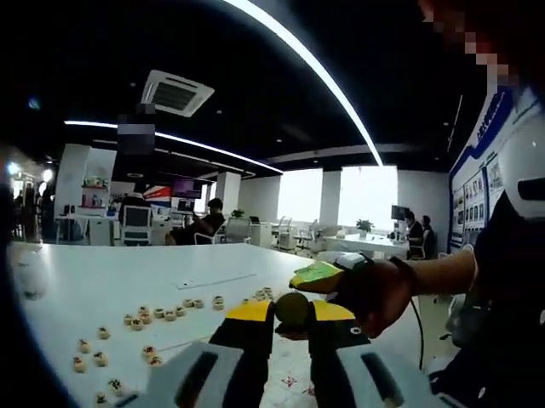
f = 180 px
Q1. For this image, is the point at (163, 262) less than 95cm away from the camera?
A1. Yep.

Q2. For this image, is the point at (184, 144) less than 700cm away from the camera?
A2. Yep.

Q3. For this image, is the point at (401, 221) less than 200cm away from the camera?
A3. Nope.

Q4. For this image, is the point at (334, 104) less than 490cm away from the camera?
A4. Yep.

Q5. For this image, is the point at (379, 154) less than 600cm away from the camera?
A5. Yep.

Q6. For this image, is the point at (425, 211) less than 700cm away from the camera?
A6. Yep.

